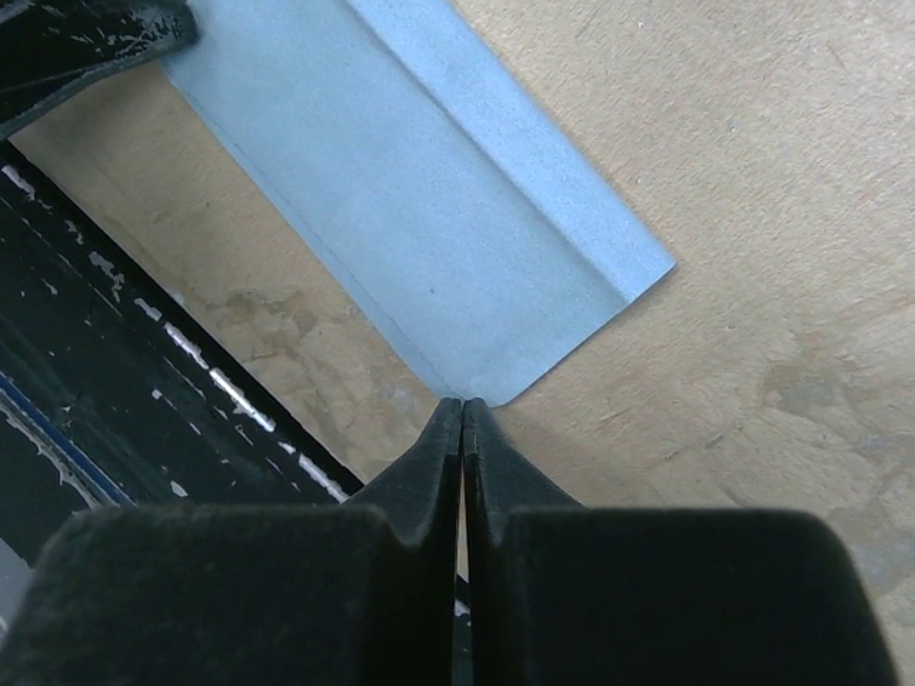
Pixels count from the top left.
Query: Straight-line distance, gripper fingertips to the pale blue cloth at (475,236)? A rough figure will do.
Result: About 5 cm straight-line.
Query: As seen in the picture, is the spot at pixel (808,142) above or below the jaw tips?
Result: The spot at pixel (808,142) appears above the jaw tips in the picture.
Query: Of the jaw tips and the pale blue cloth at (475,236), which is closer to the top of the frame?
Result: The pale blue cloth at (475,236) is closer to the top edge than the jaw tips.
